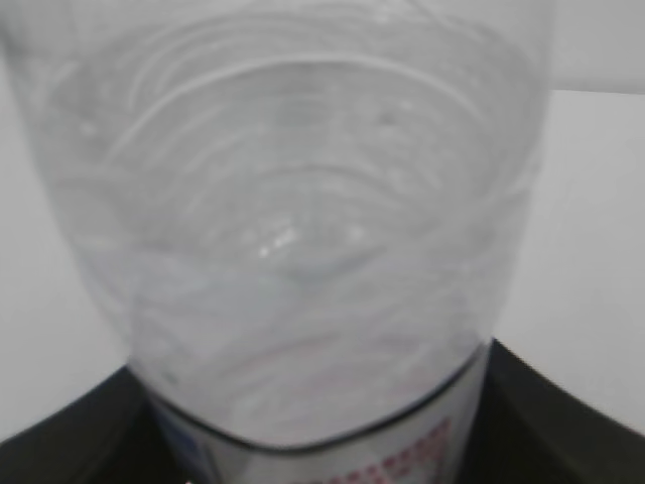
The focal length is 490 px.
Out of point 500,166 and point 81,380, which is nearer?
point 81,380

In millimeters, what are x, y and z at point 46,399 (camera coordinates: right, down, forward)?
(-118, 75, 212)

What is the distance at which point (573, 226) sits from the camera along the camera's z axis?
0.273 m

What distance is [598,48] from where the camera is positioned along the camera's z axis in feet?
1.202

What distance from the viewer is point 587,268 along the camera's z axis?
251 mm

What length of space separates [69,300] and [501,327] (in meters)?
0.212

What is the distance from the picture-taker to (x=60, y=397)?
213mm

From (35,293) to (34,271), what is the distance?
1.7cm

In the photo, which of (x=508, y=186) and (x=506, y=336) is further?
(x=508, y=186)

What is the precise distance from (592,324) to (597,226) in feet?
0.227

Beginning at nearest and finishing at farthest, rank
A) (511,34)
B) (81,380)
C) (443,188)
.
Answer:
(81,380)
(443,188)
(511,34)

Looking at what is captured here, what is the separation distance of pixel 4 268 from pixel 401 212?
21.8cm

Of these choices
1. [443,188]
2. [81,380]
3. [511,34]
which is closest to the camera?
[81,380]

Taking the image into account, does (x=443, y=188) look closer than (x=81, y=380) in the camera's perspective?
No

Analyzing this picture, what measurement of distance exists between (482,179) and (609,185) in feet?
0.255

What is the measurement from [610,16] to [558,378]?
275 mm

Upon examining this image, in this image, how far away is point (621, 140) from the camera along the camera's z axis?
32.9cm

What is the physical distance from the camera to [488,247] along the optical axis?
25.2 centimetres

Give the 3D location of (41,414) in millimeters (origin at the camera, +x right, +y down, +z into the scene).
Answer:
(-118, 80, 208)

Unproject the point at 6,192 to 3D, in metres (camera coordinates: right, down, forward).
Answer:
(-0.206, -0.020, 0.322)

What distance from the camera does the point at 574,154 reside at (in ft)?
1.053

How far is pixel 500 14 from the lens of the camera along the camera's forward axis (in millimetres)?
363

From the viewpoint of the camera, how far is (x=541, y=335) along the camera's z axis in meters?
0.223
